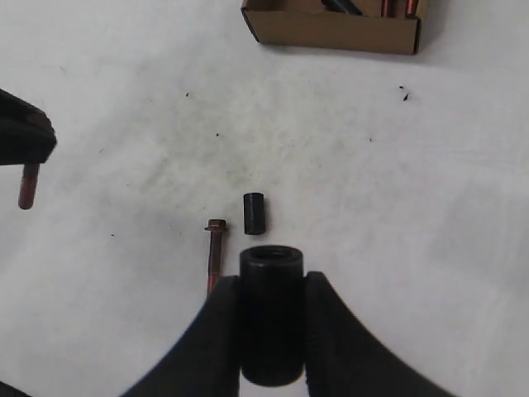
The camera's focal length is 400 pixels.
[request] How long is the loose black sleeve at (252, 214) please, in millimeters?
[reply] Probably 36 millimeters.
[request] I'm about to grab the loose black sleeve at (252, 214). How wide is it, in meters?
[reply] My estimate is 0.019 meters.
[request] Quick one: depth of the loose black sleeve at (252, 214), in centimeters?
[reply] The depth is 35.0 centimeters.
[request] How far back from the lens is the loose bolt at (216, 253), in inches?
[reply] About 14.2 inches from the camera.
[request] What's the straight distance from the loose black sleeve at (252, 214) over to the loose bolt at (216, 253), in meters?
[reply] Just about 0.049 meters.
